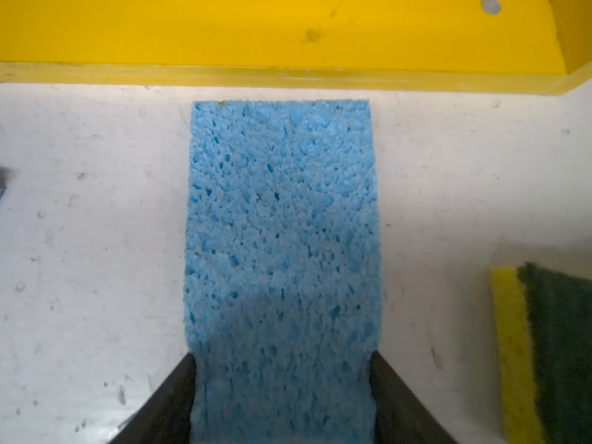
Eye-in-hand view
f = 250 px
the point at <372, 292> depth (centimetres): 9
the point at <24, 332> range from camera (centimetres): 9
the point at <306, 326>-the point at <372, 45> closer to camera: point at <306, 326>
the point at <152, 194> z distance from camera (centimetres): 11
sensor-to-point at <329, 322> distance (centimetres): 9
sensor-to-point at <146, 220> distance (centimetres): 10
